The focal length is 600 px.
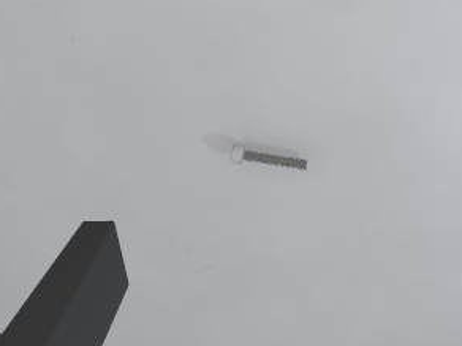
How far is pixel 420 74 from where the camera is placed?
21.7cm

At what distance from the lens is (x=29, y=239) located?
275 mm

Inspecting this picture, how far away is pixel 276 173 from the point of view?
0.802 ft

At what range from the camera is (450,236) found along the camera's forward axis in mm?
248

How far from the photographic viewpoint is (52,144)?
0.825 ft

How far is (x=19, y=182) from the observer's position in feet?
0.86

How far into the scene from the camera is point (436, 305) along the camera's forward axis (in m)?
0.27
